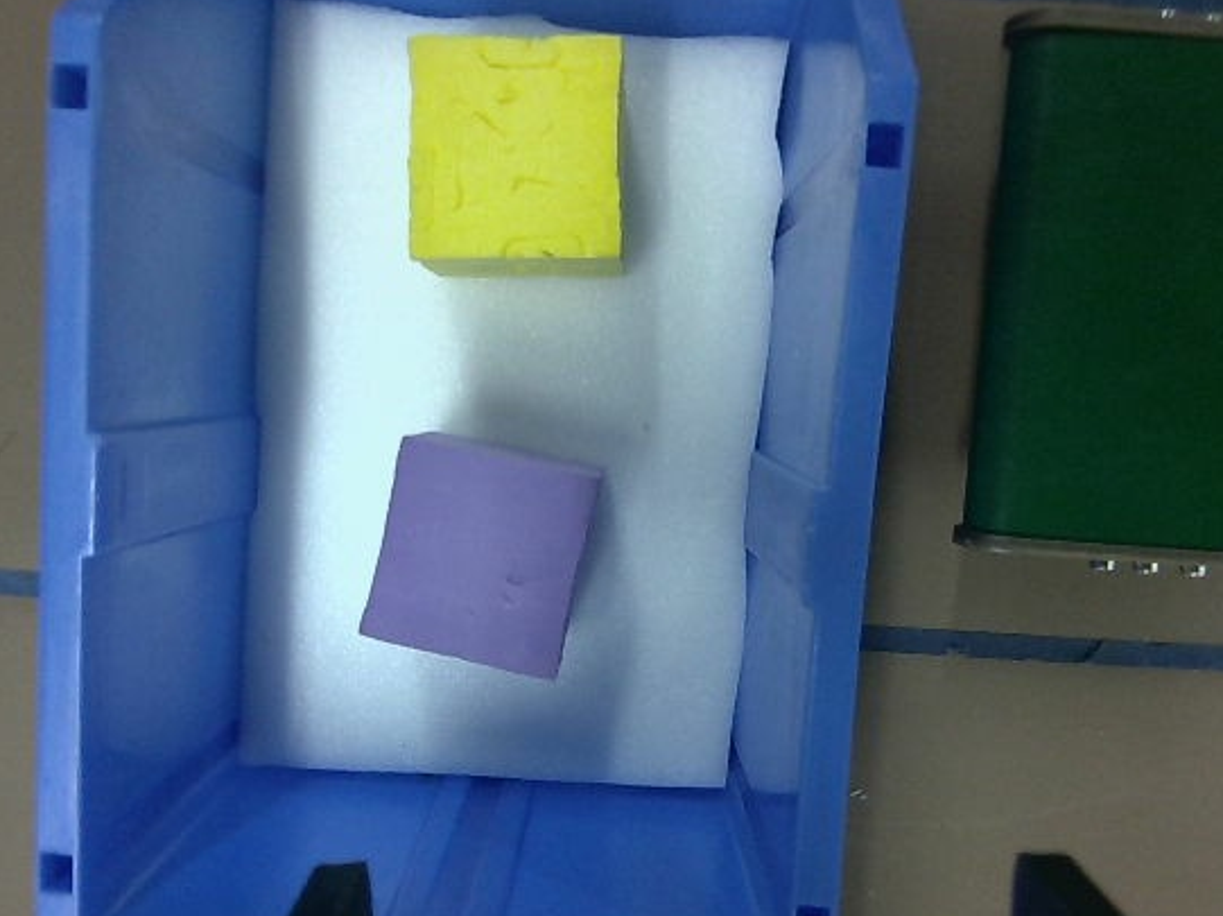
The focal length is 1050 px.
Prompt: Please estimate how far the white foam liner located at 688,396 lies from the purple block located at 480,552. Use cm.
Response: 9.7 centimetres

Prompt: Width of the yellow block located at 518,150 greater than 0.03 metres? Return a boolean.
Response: True

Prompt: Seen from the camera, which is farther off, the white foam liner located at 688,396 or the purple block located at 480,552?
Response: The white foam liner

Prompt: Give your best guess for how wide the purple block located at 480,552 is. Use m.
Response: 0.055 metres

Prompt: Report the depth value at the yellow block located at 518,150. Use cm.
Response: 28.8 centimetres

